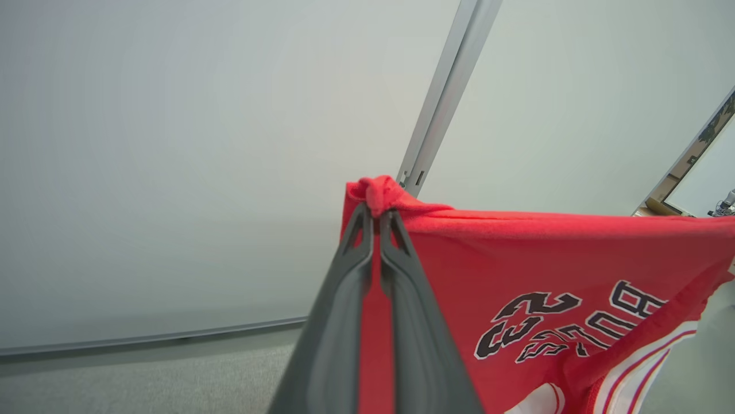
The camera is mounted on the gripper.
distance from camera to the point at (x=168, y=186) - 33.3 cm
pixel of the white wall - (x=143, y=144)
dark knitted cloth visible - no
